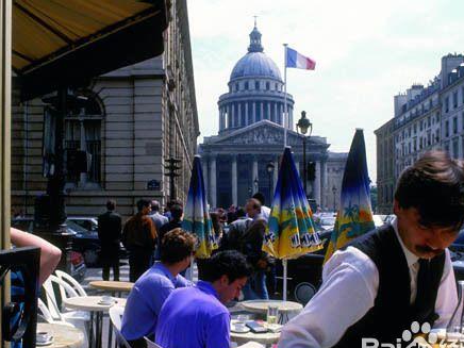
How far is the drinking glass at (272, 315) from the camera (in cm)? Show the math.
Endpoints: (272, 305), (272, 323)
Real span ≈ 15.6 cm
Span in the image = 323 − 305 = 18 px
Focal length ≈ 540 px
Depth = focal length × real span / span in the image = 540 × 15.6 / 18 = 468.0 cm
